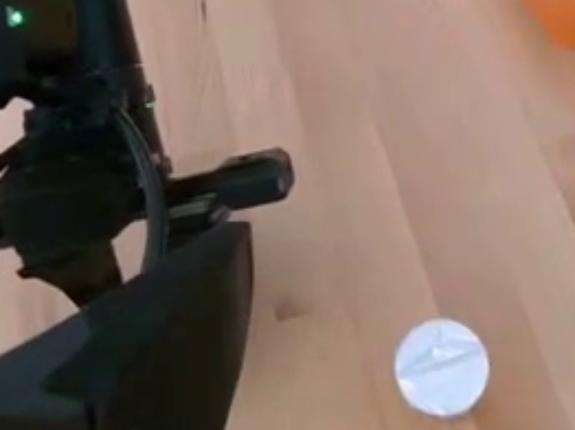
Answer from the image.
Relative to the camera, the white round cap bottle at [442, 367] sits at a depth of 13 in.
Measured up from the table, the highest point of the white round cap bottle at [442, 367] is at 3 in.
